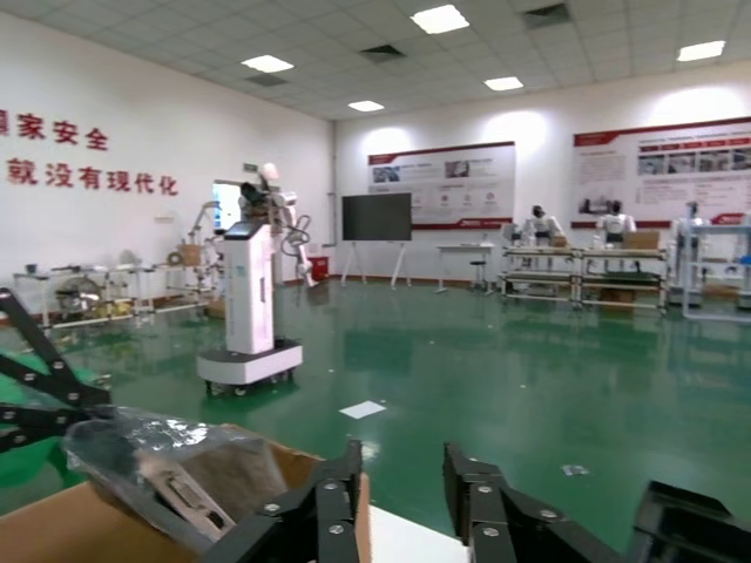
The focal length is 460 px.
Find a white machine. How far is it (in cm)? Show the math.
Pixel: (254, 357)
Endpoints: (243, 392), (285, 193)
Size in pixels = √((285 - 243)² + (392 - 193)²) = 203 px
True size ≈ 143.2 cm
Depth = focal length · true size / size in pixels = 460 · 143.2 / 203 = 324.5 cm
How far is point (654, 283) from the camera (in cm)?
554.6
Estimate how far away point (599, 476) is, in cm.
209.2
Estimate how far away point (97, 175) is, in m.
5.443
